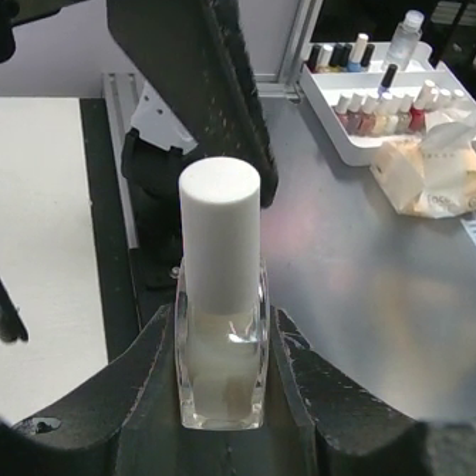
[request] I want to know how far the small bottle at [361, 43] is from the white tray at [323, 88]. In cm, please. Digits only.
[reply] 9.4
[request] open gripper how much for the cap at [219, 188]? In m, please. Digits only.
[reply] 0.015
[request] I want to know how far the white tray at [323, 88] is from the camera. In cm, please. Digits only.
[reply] 88.8
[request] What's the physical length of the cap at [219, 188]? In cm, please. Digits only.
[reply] 3.3
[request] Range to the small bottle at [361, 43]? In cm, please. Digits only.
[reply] 88.2
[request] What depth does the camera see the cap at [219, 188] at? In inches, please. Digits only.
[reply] 4.1
